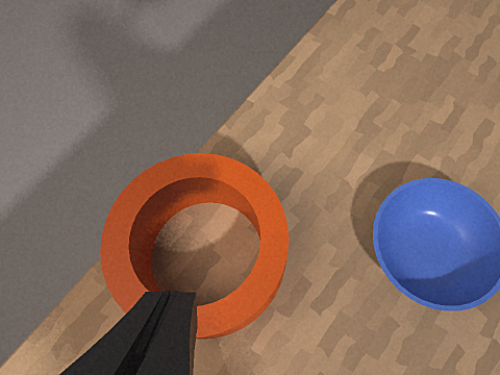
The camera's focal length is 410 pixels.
Query: How far ahead, along the approach direction, is the bowl @ (442, 244) from the gripper fingers, in centimetres?
Result: Looks like 12.1 centimeters.
Query: How far do I shift left or right to line up with the bowl @ (442, 244), in centimetres?
Result: Estimate: 15.4 centimeters right.
Query: Please report the left/right offset of point (319, 100) from the gripper. In centimetres, please.
Result: Just about 7.6 centimeters right.
Query: how far is point (402, 301) off the gripper centerline, left or right, in centimetres?
Result: Probably 12.4 centimeters right.
Query: How far laterally do the gripper fingers have to travel to be aligned with point (140, 240), in centimetres?
Result: 4.4 centimeters left, approximately.
Query: how much further does the gripper need to advance to be level with point (402, 301)
In centimetres, please.
Result: 10.2 centimeters from the fingertips.
